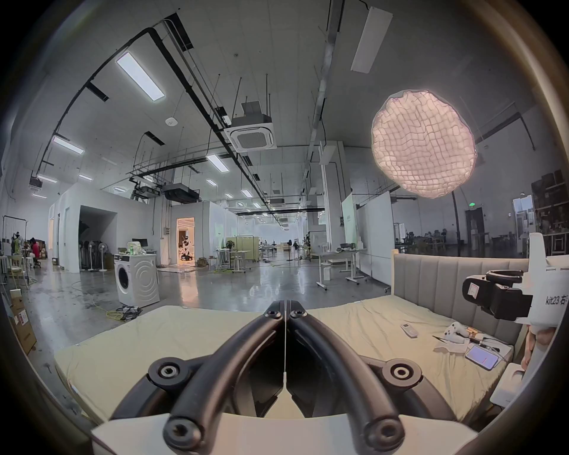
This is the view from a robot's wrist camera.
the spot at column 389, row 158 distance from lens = 3.7 ft
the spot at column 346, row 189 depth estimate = 21.2 ft
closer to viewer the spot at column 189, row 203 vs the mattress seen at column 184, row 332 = The mattress seen at column 184, row 332
